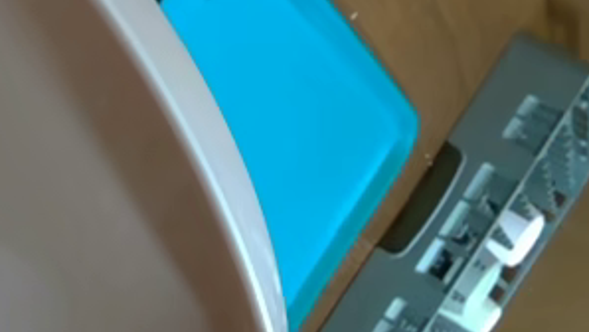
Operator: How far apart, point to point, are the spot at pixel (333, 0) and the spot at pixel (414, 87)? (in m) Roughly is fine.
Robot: roughly 0.20 metres
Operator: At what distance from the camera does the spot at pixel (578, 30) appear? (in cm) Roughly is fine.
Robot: roughly 83 centimetres
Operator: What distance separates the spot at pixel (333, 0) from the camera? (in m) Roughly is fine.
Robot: roughly 0.44 metres
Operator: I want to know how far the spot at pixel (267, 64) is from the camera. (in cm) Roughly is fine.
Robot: roughly 42 centimetres
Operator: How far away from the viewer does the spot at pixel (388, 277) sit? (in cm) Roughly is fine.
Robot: roughly 77 centimetres
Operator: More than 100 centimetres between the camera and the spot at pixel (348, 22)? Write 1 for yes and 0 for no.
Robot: 0
